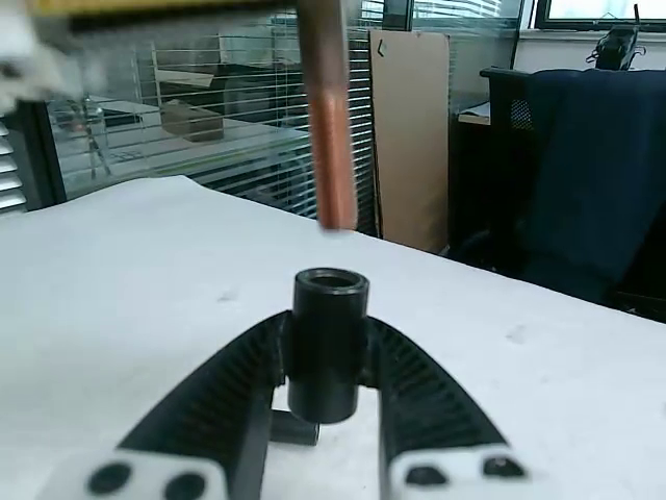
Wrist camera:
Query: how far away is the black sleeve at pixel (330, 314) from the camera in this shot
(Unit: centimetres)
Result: Approximately 11.8 centimetres
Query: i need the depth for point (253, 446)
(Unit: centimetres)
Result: Approximately 9.0 centimetres
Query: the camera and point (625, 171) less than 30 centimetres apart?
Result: Nope
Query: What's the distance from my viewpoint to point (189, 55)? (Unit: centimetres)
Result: Approximately 87.4 centimetres
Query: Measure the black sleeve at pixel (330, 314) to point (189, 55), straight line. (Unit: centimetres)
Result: Approximately 89.1 centimetres
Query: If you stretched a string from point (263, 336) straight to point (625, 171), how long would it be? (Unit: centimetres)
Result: Approximately 46.2 centimetres
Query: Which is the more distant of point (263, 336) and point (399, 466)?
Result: Point (263, 336)
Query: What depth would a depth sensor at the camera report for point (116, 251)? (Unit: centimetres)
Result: Approximately 50.0 centimetres
